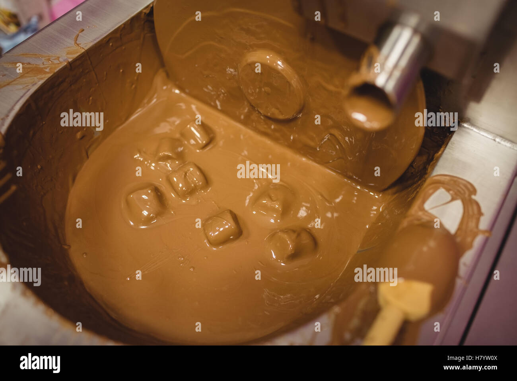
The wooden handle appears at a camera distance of 0.350 m.
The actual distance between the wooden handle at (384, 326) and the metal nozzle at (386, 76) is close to 0.174 m.
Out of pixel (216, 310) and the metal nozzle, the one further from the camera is pixel (216, 310).
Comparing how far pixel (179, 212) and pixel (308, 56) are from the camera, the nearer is pixel (308, 56).
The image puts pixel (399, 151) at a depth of 0.421 m.
